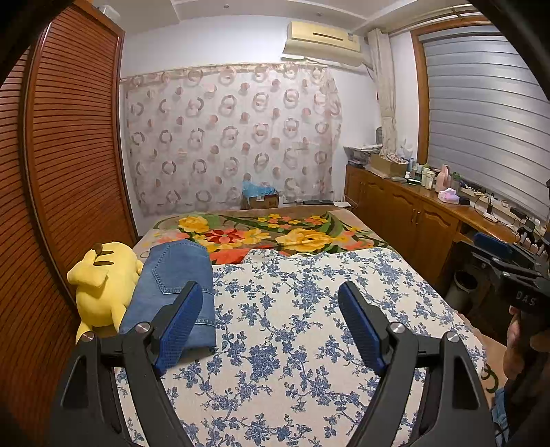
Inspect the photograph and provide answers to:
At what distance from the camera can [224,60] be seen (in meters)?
1.546

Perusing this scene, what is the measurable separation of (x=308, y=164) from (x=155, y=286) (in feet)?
6.837

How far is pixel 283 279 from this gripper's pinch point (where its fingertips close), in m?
0.347

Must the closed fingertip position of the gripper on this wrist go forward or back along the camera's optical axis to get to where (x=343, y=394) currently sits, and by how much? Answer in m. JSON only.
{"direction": "forward", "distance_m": 0.090}

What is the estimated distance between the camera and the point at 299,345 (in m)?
0.309

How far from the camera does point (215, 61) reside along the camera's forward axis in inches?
60.35

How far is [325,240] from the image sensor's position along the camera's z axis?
1.177m

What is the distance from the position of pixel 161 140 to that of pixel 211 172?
24.77 inches

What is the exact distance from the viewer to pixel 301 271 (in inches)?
19.29

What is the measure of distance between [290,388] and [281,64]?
2.380 metres

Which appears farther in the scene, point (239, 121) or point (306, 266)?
point (239, 121)

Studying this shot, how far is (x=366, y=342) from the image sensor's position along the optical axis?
0.075 meters

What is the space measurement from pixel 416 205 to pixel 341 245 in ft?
2.704

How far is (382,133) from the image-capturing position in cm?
185.0

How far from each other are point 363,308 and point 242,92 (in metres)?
2.188

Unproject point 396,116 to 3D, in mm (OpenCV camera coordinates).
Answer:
(1343, -1223, 1715)

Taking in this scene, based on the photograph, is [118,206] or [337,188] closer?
[118,206]

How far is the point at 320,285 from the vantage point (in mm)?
443

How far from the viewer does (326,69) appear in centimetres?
171.8

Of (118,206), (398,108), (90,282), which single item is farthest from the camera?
(398,108)

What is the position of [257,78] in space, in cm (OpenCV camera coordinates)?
(-12.4, -150.6, 170.0)

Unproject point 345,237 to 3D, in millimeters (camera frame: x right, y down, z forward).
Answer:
(448, 34, 1209)

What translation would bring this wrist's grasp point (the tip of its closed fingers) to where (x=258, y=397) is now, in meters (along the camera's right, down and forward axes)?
(-0.016, 0.193, 0.096)

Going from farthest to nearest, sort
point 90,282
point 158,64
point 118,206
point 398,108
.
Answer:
point 398,108 > point 158,64 > point 118,206 > point 90,282

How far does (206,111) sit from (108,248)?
164.2 cm

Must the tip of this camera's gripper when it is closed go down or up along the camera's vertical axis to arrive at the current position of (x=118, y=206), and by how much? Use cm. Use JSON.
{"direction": "up", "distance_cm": 17.5}
